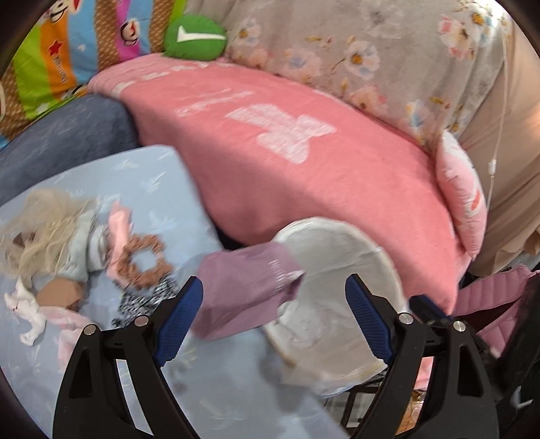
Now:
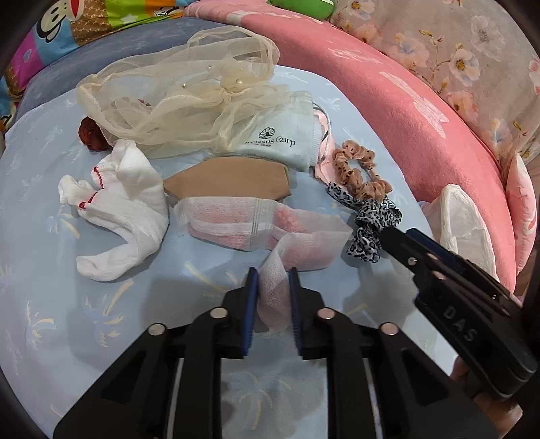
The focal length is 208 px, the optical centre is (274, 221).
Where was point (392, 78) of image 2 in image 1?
[249, 111]
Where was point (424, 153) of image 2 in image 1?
[273, 190]
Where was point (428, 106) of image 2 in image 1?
[300, 125]
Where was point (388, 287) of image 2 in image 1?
hidden
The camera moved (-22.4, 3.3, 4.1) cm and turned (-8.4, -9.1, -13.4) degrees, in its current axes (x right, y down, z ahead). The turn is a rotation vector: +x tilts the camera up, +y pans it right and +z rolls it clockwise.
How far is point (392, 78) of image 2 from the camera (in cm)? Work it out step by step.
Same point in image 1: (249, 111)
Lens distortion: too large to triangulate
Depth: about 37.8 cm
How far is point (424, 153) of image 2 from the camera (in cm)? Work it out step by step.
Same point in image 1: (273, 190)
Lens distortion: too large to triangulate
Depth: about 32.2 cm
